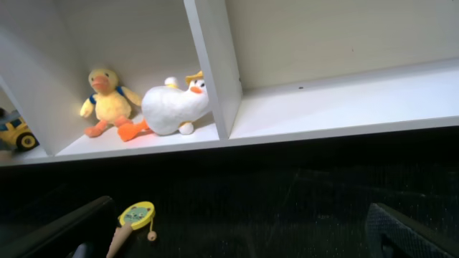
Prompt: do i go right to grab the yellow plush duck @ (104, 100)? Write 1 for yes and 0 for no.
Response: 0

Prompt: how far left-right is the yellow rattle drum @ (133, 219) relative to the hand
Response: Roughly 5.6 inches to the left for the yellow rattle drum @ (133, 219).

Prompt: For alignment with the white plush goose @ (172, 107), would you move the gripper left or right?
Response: Left, as far as I can tell.

